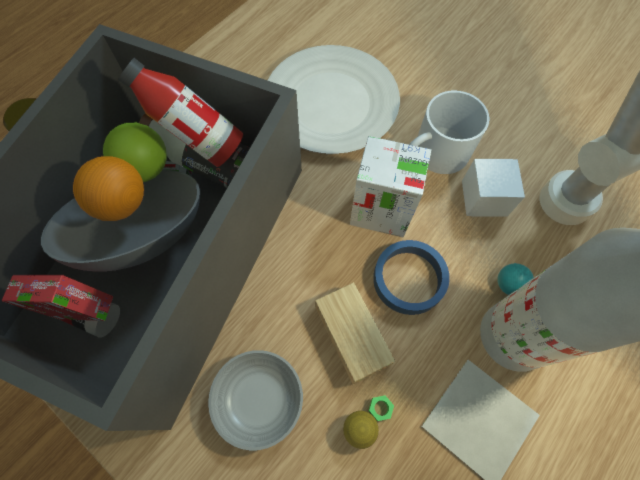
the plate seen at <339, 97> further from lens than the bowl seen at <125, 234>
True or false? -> true
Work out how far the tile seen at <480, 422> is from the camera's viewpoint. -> 51.4 cm
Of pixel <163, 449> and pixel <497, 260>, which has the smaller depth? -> pixel <163, 449>
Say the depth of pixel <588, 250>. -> 34.9 cm
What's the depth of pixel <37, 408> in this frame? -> 125.1 cm
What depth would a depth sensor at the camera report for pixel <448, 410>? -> 51.9 cm
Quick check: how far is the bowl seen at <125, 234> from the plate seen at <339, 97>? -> 37.9 cm
